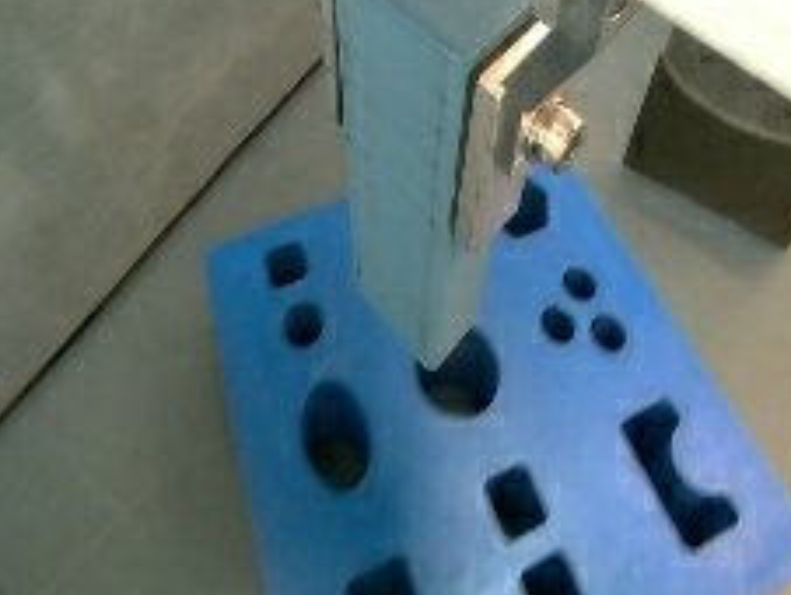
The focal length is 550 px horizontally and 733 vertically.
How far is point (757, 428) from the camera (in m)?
0.32
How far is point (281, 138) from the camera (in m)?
0.44
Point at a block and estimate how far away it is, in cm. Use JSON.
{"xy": [565, 509], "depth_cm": 24.4}
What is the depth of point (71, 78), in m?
0.35
